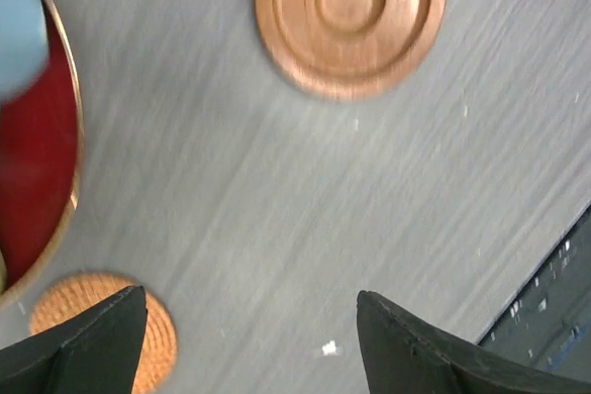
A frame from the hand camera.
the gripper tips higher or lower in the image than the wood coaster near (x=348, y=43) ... Lower
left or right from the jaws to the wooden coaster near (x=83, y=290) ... Left
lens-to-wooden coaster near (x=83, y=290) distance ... 309 millimeters
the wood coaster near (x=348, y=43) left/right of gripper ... Right
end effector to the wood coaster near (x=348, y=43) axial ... 174 millimeters
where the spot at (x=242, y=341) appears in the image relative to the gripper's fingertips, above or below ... Below
